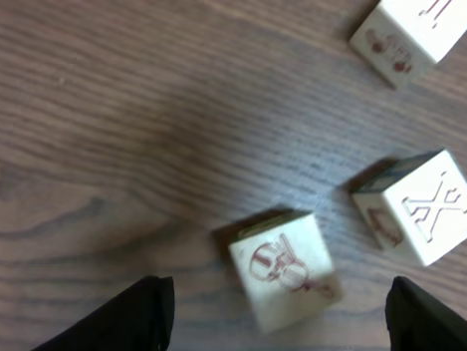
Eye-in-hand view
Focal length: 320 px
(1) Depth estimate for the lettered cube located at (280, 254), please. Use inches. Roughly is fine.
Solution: 4
